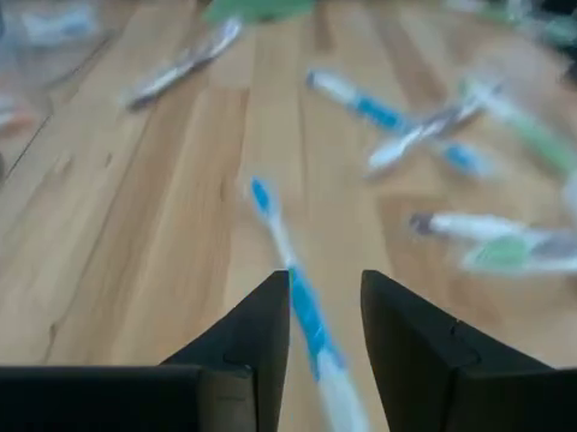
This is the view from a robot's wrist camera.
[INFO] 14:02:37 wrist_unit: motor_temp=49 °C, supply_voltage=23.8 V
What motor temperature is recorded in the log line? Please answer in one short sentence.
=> The recorded motor temperature is 49 °C.
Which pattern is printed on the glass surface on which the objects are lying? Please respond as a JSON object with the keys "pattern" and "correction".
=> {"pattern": null, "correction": "The surface is not glass; it appears to be wood with a visible grain."}
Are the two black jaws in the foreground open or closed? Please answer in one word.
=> Open
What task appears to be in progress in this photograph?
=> Picking up toothbrushes
14 cm — is the blue handle located at <305, 307> closer than that to the camera? True or false?
=> false
Hey, which is nearer the camera, the spot at <40, 270> or the spot at <372, 409>? Use a full sentence.
=> Checking the spot at <40, 270> against the spot at <372, 409>, the one with less depth is the spot at <372, 409>.
